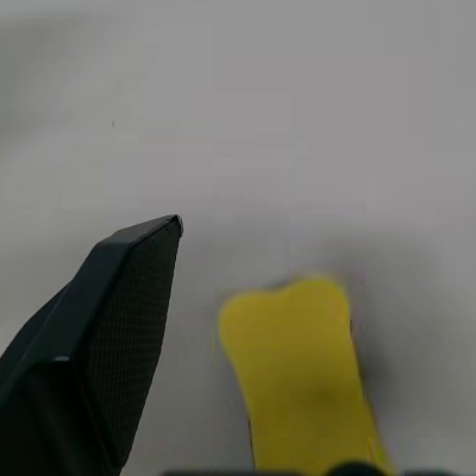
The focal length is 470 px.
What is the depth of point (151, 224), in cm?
9.7
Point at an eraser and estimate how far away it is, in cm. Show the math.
Pixel: (302, 375)
Endpoints: (245, 403), (359, 373)
Span in pixels = sqrt((359 - 245)^2 + (403 - 373)^2) = 118 px
Real span ≈ 3.1 cm
Depth = focal length * real span / span in pixels = 470 * 3.1 / 118 = 12.3 cm
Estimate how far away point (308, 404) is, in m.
0.120
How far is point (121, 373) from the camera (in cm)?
7.0
